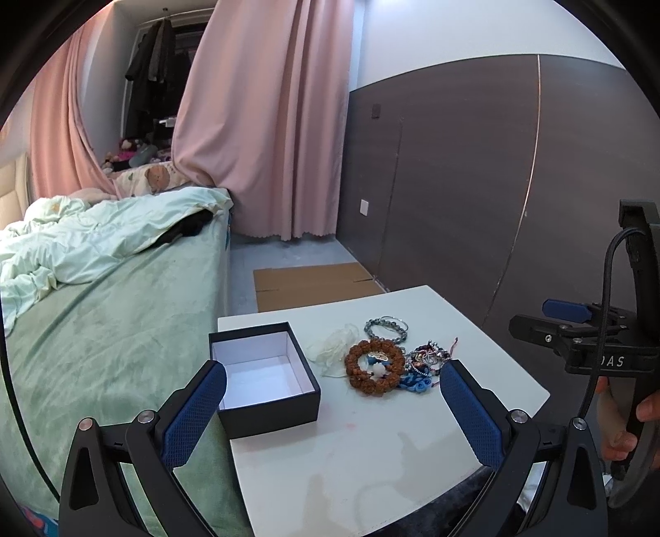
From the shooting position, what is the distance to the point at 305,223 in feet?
5.870

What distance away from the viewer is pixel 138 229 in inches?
22.34

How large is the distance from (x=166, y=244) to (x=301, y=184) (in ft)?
3.802

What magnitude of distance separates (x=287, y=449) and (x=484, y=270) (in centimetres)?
79.2

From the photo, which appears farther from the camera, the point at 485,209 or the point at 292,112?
the point at 292,112

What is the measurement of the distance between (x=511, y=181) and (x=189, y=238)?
101.0 centimetres

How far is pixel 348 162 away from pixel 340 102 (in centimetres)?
45.5

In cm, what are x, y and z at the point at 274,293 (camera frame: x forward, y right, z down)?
(126.0, -29.2, 3.3)

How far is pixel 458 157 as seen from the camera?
760mm

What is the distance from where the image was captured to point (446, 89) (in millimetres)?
705

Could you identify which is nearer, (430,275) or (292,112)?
(430,275)

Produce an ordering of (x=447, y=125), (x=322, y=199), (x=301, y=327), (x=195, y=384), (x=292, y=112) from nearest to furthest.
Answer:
(x=195, y=384) < (x=301, y=327) < (x=447, y=125) < (x=292, y=112) < (x=322, y=199)

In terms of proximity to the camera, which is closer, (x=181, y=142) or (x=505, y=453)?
(x=505, y=453)

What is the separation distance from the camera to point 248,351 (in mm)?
309

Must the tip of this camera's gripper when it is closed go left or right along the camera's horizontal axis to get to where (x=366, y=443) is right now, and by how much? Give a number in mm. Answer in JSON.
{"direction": "right", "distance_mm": 37}

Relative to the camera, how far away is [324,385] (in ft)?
1.003

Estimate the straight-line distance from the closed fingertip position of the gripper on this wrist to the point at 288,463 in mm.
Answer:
166

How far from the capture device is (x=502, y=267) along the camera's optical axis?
0.667 metres

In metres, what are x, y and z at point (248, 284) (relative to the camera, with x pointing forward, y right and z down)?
(1.315, -0.448, -0.016)

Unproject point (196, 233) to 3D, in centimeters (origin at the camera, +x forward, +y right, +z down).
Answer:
(72.6, -44.0, -17.4)

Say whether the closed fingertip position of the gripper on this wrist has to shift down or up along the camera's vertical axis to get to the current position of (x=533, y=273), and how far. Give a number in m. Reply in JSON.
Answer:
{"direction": "up", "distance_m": 0.074}

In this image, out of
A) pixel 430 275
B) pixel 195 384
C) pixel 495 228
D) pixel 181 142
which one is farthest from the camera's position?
pixel 181 142

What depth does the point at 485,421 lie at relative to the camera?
0.063 m

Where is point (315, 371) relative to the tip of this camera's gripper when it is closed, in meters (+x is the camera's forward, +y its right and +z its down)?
(0.191, -0.022, 0.076)

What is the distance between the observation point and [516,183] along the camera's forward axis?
56.5 cm

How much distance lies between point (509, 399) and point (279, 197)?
5.403ft

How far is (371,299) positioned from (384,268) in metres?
0.909
